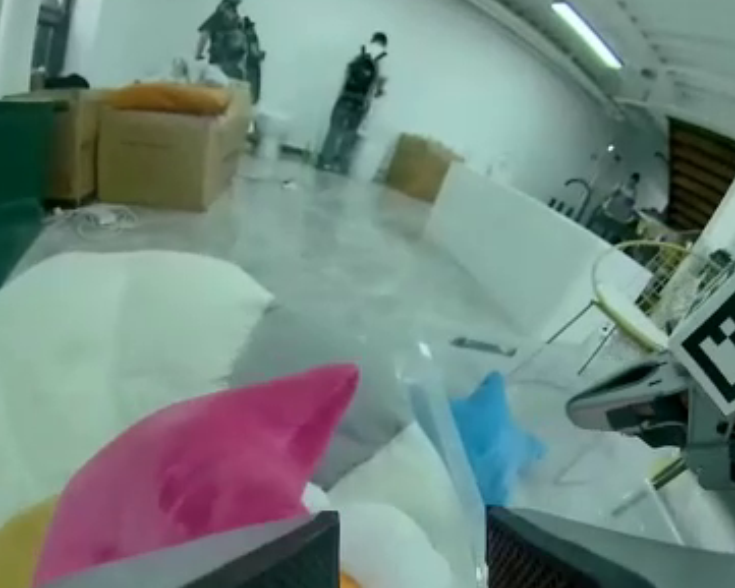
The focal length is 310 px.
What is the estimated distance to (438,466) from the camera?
1.140 feet

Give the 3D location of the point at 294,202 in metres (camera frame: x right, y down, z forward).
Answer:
(-0.479, -0.604, 2.047)

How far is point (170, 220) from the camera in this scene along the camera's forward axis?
1348mm

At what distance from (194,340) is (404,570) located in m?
0.41

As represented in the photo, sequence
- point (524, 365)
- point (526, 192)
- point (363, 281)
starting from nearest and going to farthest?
point (524, 365), point (363, 281), point (526, 192)

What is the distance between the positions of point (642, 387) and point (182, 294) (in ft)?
1.89

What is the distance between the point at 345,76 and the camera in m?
3.05

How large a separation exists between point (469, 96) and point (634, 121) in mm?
2894

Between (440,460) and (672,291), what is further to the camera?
(672,291)

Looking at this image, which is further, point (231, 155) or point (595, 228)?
point (595, 228)

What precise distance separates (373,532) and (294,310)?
1.143ft

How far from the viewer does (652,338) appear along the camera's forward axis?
565 mm

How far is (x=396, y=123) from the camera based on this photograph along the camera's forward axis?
150.06 inches

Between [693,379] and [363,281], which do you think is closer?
[693,379]

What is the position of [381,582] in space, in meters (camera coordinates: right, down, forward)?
(0.005, 0.249, 0.196)

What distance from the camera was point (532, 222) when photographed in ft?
4.83

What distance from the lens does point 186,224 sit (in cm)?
135.2

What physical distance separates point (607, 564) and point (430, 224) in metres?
2.48

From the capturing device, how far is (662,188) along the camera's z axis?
3.87 m

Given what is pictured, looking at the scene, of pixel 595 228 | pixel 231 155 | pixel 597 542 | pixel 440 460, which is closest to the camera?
pixel 597 542

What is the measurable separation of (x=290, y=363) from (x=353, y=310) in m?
0.69

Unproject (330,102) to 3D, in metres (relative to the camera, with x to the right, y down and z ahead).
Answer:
(-0.462, -2.261, 3.520)

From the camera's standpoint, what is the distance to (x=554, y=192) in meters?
4.87
